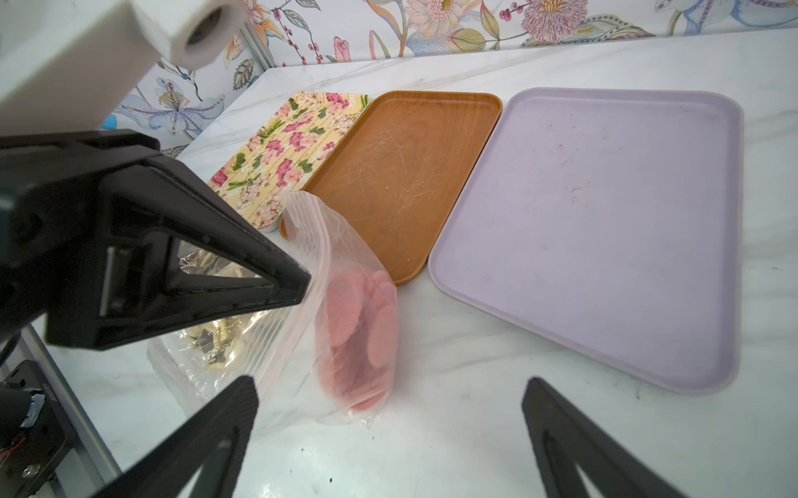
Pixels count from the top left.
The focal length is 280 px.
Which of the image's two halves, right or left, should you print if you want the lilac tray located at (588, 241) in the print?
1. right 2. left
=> 1.
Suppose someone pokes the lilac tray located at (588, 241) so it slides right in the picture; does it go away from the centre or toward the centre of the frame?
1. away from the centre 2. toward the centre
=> 1.
